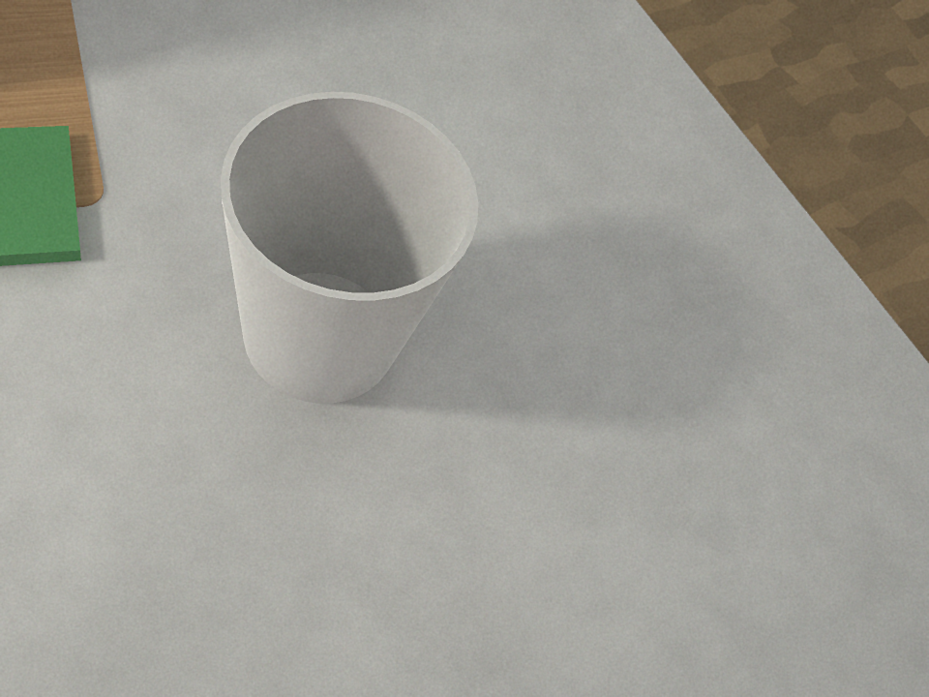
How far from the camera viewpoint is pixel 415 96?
59.2 cm

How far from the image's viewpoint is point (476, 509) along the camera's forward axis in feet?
1.610

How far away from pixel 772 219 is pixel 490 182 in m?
0.138

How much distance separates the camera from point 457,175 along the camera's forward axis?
452 mm

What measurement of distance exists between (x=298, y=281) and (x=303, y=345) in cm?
4.5

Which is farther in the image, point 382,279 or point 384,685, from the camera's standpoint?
point 382,279

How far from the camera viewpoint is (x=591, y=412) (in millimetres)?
524

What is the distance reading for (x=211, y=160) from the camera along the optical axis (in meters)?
0.549

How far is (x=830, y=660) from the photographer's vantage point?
490mm

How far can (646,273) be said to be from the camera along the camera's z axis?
568mm

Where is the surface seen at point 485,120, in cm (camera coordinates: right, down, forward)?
(1.0, -10.8, 59.4)

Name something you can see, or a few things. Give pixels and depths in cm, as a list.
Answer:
- cup (343, 230): 50.7 cm

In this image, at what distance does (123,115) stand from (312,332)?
177 mm

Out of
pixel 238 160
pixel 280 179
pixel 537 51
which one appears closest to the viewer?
pixel 238 160

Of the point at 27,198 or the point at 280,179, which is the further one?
the point at 27,198

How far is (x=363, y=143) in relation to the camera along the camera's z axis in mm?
471

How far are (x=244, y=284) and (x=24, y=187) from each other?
13.1cm

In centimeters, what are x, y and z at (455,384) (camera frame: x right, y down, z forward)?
(-0.4, 1.5, 51.7)
